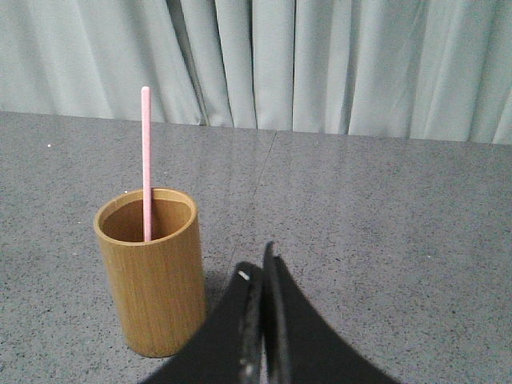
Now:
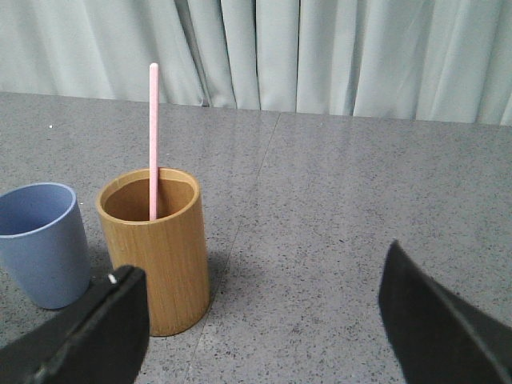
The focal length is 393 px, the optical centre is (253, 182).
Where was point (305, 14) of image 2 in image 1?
[300, 36]
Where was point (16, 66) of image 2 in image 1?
[15, 86]
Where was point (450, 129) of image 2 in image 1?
[443, 147]
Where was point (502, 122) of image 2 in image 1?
[494, 141]
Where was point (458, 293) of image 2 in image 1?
[453, 311]
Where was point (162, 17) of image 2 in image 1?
[161, 39]
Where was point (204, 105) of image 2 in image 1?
[201, 124]
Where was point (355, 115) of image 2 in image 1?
[350, 134]
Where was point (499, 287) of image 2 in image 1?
[494, 306]
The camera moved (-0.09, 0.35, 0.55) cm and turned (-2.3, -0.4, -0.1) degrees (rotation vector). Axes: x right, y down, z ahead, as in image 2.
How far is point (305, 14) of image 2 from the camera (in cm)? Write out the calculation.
In image 1: (300, 36)
Lens distortion: small
Without the rotation = (300, 36) rotated by (2.3, 0.4, 0.1) degrees = (304, 18)
Parallax in y = 18 − 14 = 4 px, too small to triangulate
Estimated depth ≈ 66.6 cm
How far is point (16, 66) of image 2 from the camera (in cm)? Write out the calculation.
In image 1: (15, 86)
Lens distortion: small
Without the rotation = (15, 86) rotated by (2.3, 0.4, 0.1) degrees = (16, 69)
Parallax in y = 69 − 66 = 3 px, too small to triangulate
Estimated depth ≈ 83.7 cm
